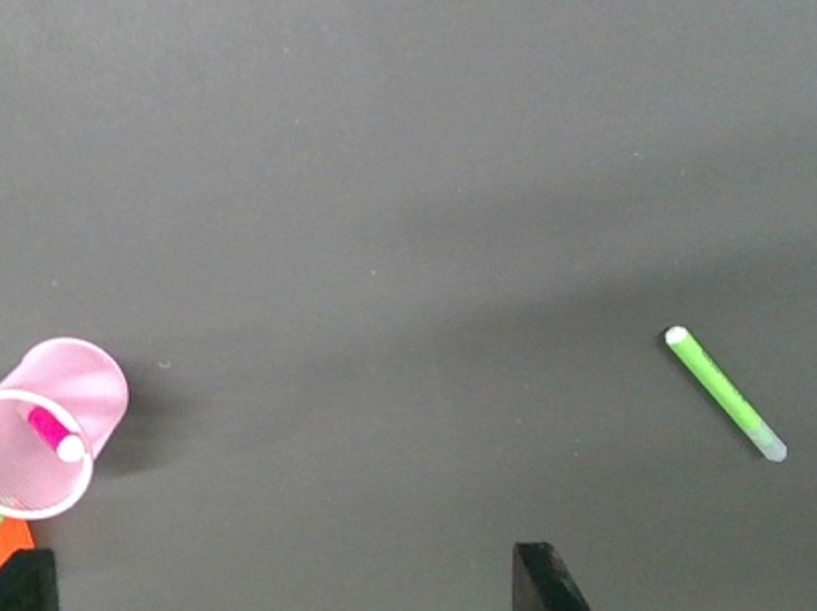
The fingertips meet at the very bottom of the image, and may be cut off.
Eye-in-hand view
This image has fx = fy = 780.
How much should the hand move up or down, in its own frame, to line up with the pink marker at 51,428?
5.1 cm down
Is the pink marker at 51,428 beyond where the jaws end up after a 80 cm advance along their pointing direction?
no
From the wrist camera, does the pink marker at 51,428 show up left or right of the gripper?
left
